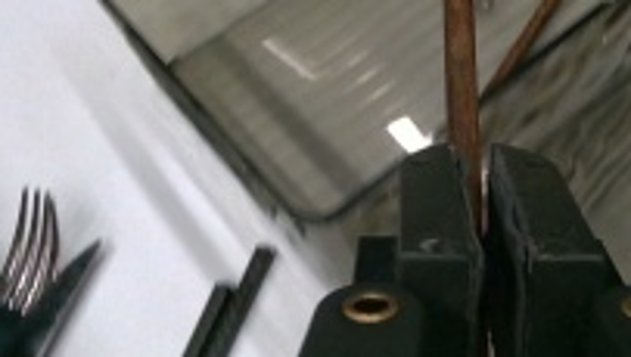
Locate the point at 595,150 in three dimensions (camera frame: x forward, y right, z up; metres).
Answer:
(0.197, 0.085, 0.008)

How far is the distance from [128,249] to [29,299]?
3.7 centimetres

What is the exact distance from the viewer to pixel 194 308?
0.247 m

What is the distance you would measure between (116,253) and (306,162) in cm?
7.8

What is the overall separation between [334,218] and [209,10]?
16.7 centimetres

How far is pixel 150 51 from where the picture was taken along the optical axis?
20.9 cm

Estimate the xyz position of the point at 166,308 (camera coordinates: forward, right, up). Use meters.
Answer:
(0.250, -0.051, -0.046)

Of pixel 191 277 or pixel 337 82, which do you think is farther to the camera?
pixel 337 82

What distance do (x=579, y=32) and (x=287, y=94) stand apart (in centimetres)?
13.7

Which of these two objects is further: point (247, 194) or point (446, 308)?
point (247, 194)

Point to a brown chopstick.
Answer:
(455, 10)

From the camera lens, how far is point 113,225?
0.893 feet

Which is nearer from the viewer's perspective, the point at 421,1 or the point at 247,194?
the point at 247,194

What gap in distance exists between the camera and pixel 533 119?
188 millimetres

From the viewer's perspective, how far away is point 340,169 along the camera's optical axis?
261 millimetres

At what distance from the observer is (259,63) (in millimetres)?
297

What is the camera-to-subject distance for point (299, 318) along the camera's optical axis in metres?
0.236

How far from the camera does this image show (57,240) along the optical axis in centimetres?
26.6
